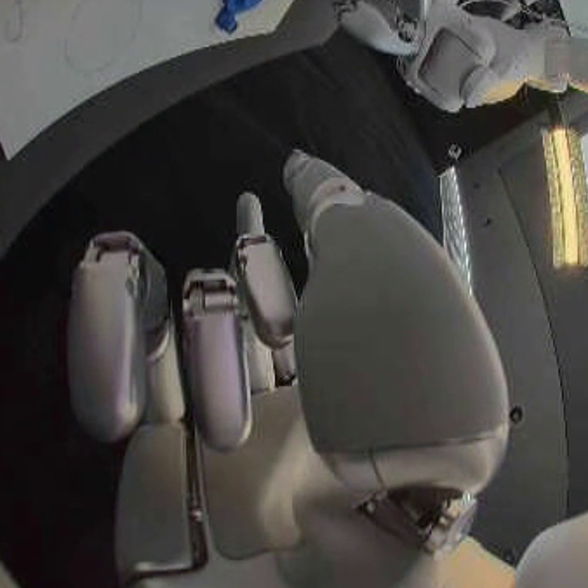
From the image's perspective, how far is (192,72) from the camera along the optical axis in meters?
0.25

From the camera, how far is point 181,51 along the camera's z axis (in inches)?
7.19

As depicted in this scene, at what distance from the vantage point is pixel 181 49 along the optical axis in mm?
180

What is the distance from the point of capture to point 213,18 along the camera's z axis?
17.3cm

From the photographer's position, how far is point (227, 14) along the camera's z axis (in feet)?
0.57

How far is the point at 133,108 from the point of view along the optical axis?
20.5 cm

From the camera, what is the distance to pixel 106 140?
201 mm

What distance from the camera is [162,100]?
9.59 inches
